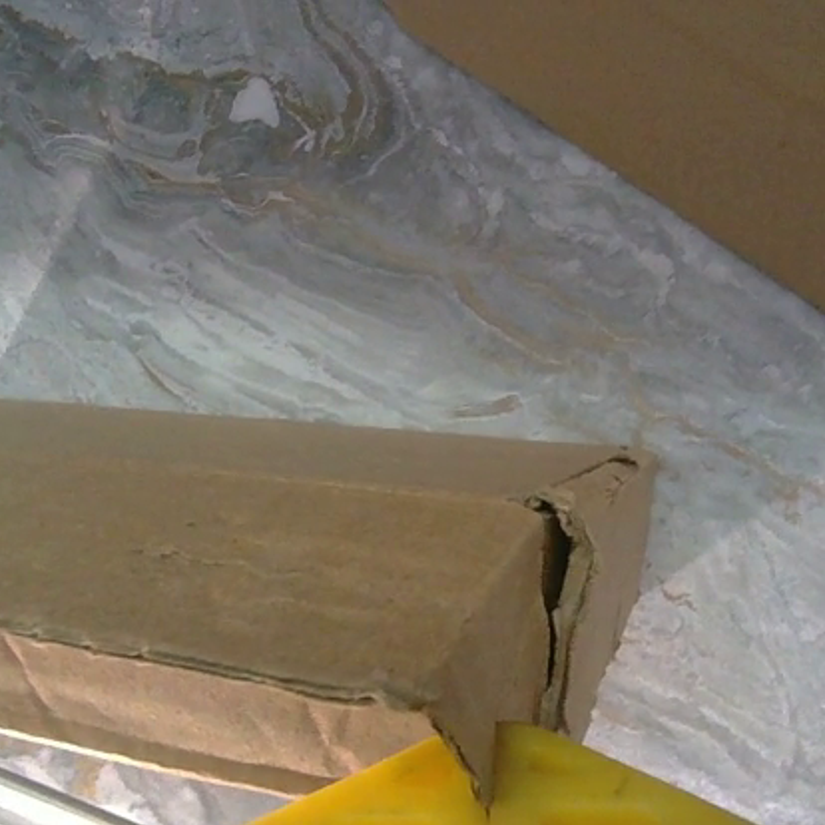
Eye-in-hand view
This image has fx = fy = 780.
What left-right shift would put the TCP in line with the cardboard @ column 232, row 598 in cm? 2.9 centimeters left
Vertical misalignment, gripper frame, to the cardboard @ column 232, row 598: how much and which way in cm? 2.2 centimeters up
